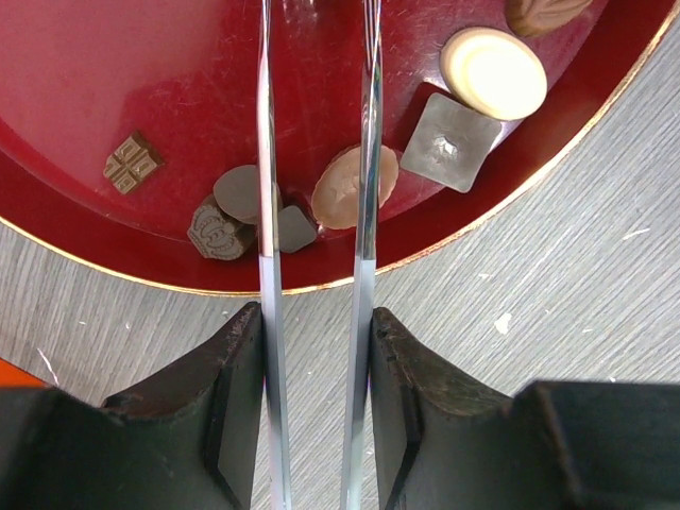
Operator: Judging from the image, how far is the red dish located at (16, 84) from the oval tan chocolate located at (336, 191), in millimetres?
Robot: 137 mm
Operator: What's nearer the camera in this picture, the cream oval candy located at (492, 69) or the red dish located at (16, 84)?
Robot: The cream oval candy
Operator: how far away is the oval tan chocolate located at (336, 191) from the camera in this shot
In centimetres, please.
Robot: 16.8 cm
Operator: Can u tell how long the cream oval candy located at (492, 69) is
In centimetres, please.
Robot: 3.7 cm
